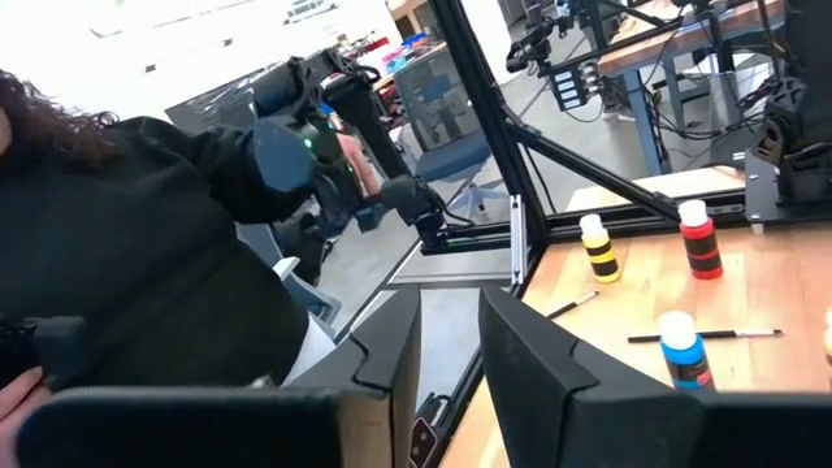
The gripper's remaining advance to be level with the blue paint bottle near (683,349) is 212mm.
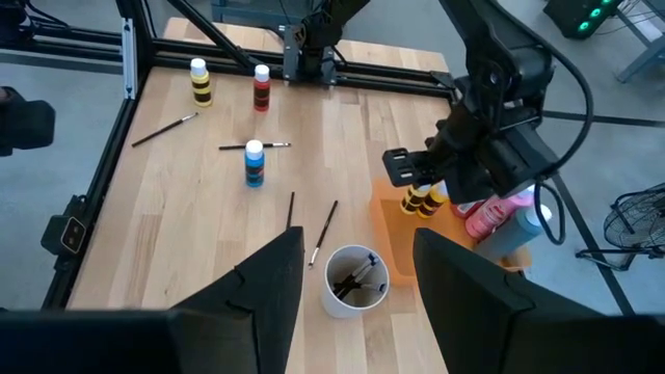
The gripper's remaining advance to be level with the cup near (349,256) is 310mm.
